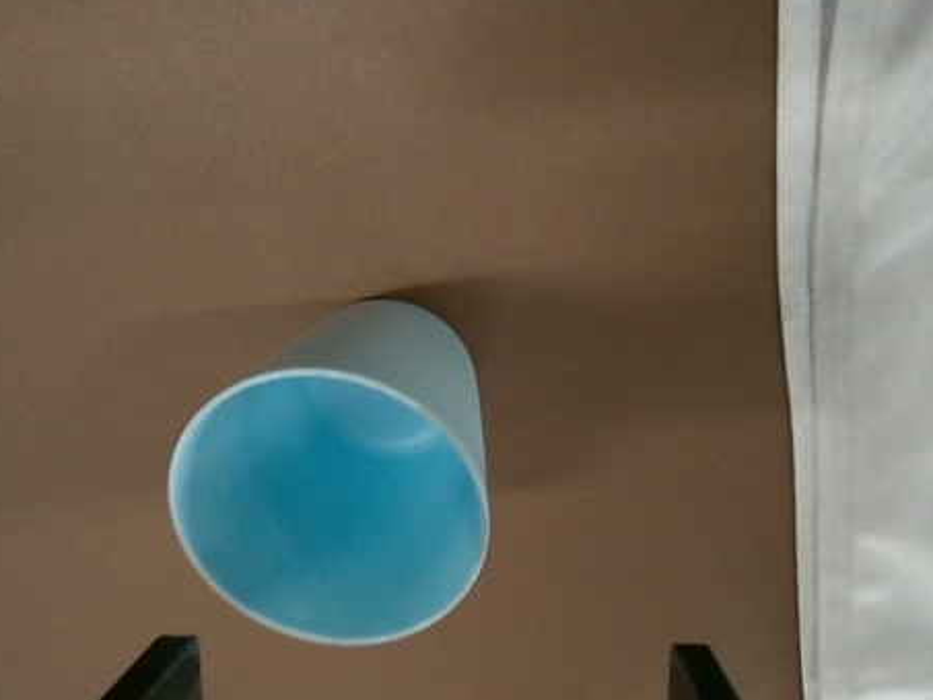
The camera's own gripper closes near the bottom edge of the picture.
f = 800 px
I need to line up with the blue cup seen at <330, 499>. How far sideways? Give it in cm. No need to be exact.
Left by 4 centimeters

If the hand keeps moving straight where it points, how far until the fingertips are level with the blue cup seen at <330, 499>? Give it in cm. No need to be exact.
Approx. 9 centimeters

